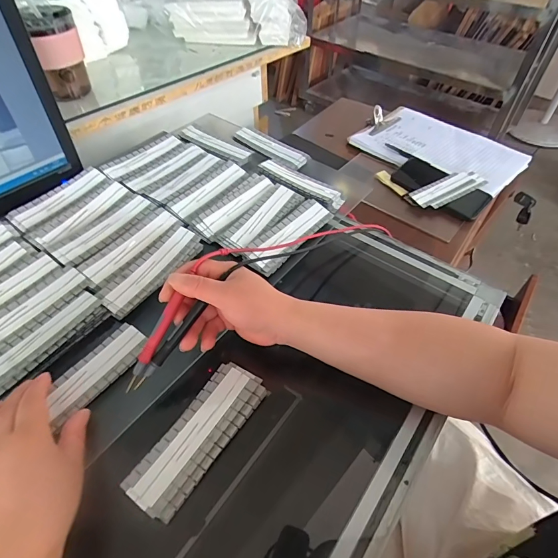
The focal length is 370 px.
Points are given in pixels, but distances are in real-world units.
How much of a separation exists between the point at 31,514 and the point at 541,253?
1.903 meters

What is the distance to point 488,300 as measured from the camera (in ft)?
1.407

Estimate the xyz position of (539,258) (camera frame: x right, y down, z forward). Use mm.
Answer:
(1117, -90, 1588)

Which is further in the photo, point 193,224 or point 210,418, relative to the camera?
point 193,224

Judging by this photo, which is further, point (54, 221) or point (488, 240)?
point (488, 240)

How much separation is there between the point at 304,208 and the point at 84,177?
318 mm

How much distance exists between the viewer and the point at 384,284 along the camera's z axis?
62.5cm

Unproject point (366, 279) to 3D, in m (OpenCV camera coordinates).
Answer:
(0.148, 0.001, 0.630)

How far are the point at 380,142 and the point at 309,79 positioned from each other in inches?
75.20

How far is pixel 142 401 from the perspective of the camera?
361 mm

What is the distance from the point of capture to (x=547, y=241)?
1.639 metres

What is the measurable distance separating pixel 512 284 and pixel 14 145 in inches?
66.31

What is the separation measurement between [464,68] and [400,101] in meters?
0.524

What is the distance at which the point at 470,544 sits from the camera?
1.312 ft

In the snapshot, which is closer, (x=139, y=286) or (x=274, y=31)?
(x=139, y=286)

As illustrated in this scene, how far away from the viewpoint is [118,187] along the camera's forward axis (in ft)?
1.703

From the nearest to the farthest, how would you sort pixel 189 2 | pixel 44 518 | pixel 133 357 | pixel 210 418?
1. pixel 44 518
2. pixel 210 418
3. pixel 133 357
4. pixel 189 2

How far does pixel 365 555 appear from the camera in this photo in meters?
0.276

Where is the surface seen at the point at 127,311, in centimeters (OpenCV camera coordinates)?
(-16.1, 3.4, 39.4)

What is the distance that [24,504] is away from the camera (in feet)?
0.765

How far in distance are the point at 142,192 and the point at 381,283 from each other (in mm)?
401

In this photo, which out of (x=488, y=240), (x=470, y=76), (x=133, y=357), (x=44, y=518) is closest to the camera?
(x=44, y=518)

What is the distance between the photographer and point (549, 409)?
0.875 feet
